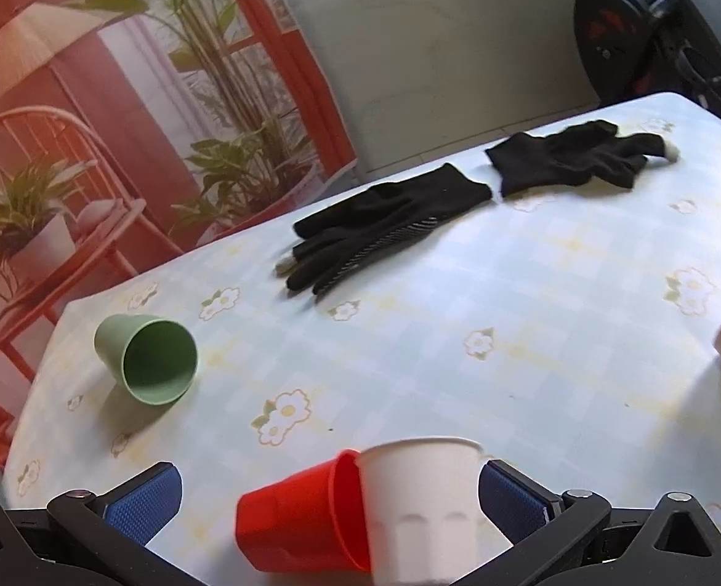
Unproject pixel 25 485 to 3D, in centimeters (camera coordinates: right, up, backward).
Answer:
(-34.4, -18.7, -35.0)

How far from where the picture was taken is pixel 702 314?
24.9 cm

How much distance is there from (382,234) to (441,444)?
0.227 m

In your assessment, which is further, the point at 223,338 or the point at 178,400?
the point at 223,338

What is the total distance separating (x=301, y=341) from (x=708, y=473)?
0.987 feet

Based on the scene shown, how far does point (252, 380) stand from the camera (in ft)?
1.135

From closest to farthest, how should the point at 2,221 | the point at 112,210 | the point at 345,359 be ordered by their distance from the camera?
the point at 345,359
the point at 2,221
the point at 112,210

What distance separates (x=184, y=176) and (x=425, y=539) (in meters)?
0.890

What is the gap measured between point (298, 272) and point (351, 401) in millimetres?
140

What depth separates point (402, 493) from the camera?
190mm

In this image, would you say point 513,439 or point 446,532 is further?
point 513,439

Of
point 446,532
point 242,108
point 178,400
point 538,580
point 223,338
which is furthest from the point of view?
point 242,108

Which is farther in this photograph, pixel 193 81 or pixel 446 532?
pixel 193 81

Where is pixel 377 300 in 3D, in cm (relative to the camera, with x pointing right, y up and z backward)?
(1.3, -0.6, -36.0)

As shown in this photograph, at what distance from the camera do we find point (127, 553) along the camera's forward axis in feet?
0.195

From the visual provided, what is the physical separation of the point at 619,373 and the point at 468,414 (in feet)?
0.326

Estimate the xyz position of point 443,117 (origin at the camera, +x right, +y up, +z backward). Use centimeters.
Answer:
(26.3, 55.4, -136.3)

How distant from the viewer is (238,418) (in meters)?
0.324

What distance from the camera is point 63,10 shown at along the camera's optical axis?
0.586 m

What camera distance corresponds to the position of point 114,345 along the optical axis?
33.6 centimetres

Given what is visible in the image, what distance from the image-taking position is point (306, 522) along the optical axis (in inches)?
7.53

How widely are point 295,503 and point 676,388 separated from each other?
229mm

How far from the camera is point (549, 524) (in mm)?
72
